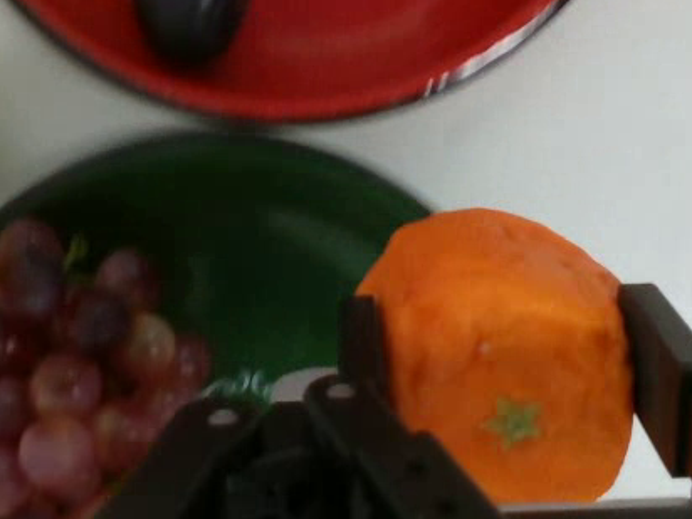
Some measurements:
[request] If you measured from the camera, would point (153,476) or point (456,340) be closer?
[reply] point (153,476)
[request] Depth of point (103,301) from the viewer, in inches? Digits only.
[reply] 11.9
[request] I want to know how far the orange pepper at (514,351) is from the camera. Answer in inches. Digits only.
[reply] 6.9
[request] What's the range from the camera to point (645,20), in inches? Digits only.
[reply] 13.3
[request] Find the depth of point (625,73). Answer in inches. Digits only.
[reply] 13.3
